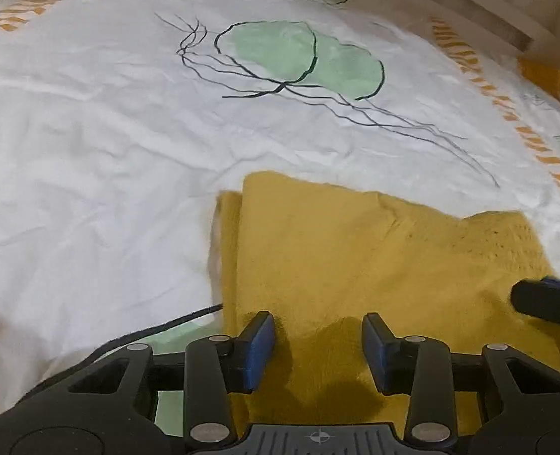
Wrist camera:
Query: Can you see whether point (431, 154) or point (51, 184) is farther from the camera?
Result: Point (431, 154).
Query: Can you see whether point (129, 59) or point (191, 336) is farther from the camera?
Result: Point (129, 59).
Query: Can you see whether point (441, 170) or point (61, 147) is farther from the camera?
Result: Point (441, 170).
